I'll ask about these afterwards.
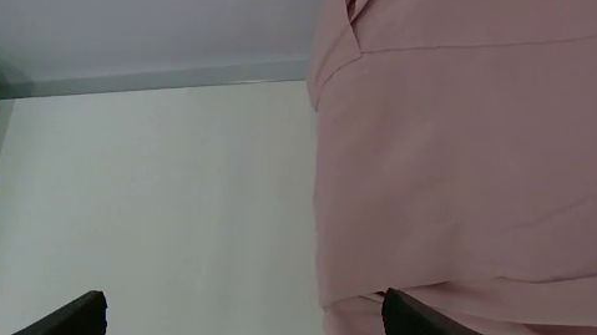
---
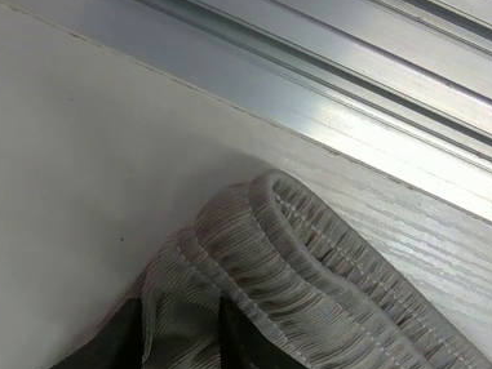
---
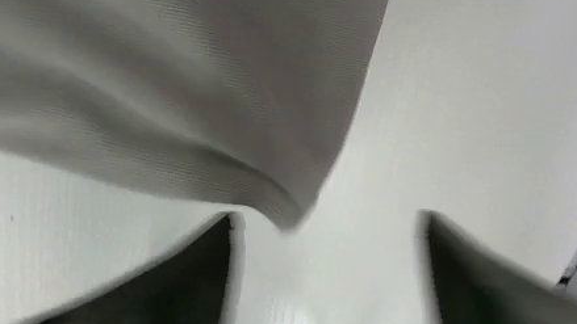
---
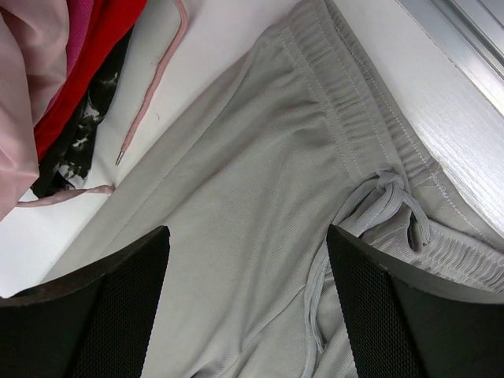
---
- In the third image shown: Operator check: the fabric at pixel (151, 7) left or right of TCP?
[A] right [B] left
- [B] left
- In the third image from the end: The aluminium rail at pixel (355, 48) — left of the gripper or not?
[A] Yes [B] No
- [B] No
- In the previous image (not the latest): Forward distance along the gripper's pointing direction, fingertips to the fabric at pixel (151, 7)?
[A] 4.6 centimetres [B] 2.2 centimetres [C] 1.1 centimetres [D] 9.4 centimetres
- [D] 9.4 centimetres
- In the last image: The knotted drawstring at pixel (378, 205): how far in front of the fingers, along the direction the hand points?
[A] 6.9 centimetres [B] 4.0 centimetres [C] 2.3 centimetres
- [B] 4.0 centimetres
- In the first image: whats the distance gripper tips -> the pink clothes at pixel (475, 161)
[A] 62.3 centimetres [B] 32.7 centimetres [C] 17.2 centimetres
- [C] 17.2 centimetres
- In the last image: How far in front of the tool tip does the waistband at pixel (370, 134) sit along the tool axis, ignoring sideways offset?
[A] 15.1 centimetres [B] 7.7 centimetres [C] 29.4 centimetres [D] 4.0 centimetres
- [B] 7.7 centimetres
